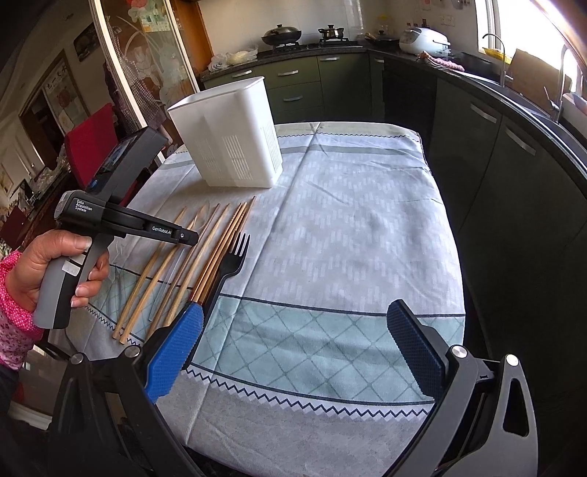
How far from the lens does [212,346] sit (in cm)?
19.9

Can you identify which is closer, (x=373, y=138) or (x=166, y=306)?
(x=166, y=306)

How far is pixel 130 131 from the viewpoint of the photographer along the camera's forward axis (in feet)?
3.111

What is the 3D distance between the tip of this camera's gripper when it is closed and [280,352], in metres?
0.086

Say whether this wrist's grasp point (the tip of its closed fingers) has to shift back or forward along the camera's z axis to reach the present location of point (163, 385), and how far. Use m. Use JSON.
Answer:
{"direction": "back", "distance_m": 0.064}

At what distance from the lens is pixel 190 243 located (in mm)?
267

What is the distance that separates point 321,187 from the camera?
309 millimetres

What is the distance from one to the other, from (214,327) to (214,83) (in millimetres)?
1765

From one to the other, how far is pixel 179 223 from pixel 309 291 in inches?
9.25

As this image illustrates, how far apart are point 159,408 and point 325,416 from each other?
0.557ft

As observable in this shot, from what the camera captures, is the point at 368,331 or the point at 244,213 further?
the point at 244,213

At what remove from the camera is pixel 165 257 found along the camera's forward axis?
0.287 m

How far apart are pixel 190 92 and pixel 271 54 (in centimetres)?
71.3

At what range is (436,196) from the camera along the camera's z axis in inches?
10.27

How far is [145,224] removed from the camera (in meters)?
0.173

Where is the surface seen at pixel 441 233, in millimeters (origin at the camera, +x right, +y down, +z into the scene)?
(178, -10, 227)

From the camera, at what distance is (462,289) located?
18.6cm

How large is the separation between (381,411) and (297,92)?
183.1 centimetres

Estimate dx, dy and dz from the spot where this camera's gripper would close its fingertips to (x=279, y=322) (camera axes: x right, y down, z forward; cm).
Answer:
(-1.3, 3.9, 7.6)

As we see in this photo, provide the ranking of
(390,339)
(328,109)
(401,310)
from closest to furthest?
(401,310) → (390,339) → (328,109)

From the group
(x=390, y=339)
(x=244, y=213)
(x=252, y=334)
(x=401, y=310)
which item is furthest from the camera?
(x=244, y=213)

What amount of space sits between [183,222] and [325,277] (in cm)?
23.6

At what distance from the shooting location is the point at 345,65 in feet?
4.103

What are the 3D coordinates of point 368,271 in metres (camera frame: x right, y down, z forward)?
(0.078, 0.030, 0.220)

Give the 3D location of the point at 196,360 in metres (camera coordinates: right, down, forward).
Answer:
(-0.097, 0.119, 0.192)

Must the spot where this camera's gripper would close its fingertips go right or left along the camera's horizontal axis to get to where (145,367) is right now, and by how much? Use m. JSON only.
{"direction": "left", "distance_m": 0.056}
